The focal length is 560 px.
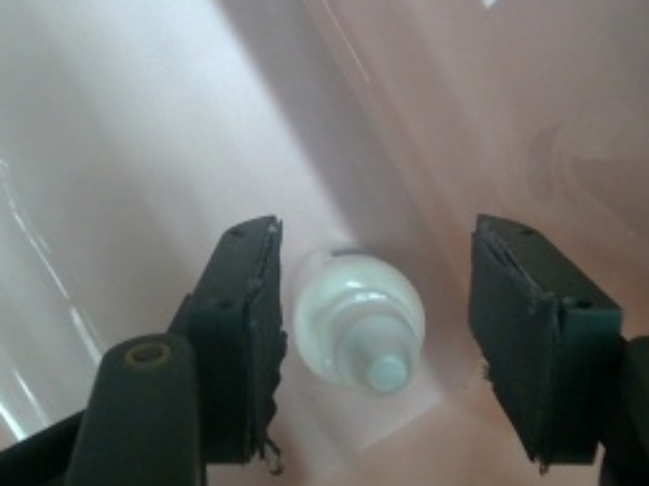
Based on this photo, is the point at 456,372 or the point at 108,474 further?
the point at 456,372

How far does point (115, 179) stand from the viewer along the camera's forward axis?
16.8 cm

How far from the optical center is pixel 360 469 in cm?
17.3

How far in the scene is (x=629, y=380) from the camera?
0.067 m

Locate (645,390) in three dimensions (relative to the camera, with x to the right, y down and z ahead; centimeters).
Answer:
(3.7, 1.7, 6.3)

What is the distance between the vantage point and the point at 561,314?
7.3 centimetres

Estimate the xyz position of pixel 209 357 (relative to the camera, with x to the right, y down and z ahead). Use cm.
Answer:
(-1.5, 1.5, 7.2)

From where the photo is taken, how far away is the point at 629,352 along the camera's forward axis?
6.9cm

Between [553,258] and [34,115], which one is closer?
[553,258]

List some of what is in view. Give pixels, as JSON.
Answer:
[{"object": "small white bottle", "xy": [360, 329]}]

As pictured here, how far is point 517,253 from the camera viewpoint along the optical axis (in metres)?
0.088

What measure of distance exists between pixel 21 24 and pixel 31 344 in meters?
0.097

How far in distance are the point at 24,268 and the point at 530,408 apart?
15.1 cm

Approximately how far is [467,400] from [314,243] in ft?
0.226

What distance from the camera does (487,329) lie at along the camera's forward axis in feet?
0.305

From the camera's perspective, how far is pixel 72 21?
0.540 feet

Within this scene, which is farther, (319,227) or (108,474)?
(319,227)

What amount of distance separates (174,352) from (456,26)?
13.8 centimetres
